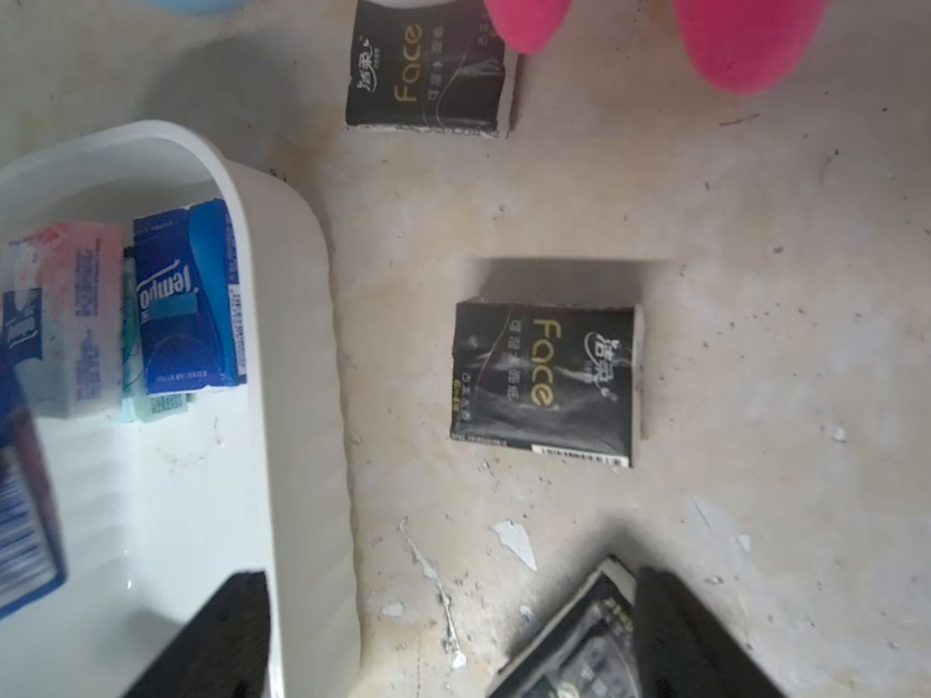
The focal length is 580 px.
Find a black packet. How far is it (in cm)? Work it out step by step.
Position in the image: (547, 384)
Edge pixels: (453, 378), (637, 387)
Size in pixels = √((637 − 453)² + (387 − 378)²) = 184 px
True size ≈ 5.9 cm
Distance from the camera = focal length × true size / size in pixels = 580 × 5.9 / 184 = 18.6 cm
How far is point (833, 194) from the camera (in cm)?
17.4
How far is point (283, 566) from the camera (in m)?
0.19
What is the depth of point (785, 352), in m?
0.18
